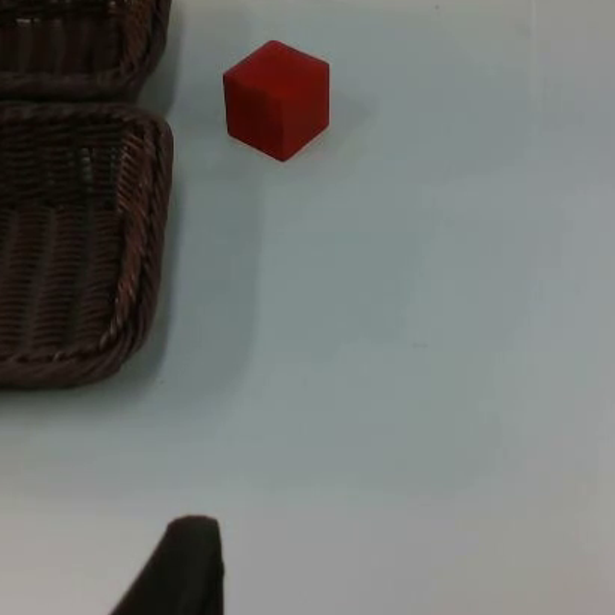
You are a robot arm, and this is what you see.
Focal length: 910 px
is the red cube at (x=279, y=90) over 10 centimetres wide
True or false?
False.

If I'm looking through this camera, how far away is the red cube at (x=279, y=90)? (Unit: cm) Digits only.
56.2

